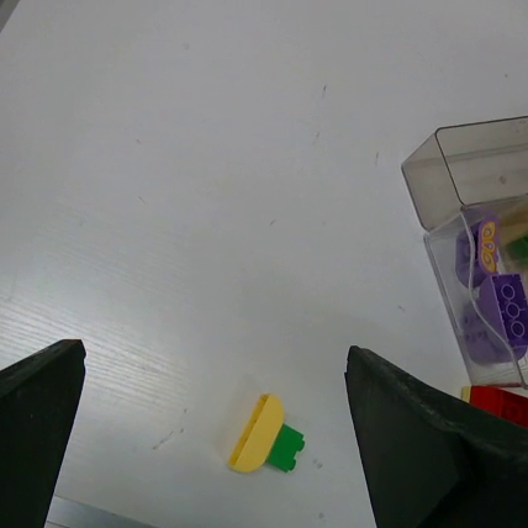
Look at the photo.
[request] If a grasp were aimed at the exact centre of this view, on which side of the gripper would the purple lego at pixel column 482, row 249 be, right or left?
[reply] right
[request] As the camera sees it, on which side, right or left, is the purple lego at pixel column 482, row 249 free to be touched without a sideways swipe also catching the green lego at pixel column 290, row 443?
[reply] right
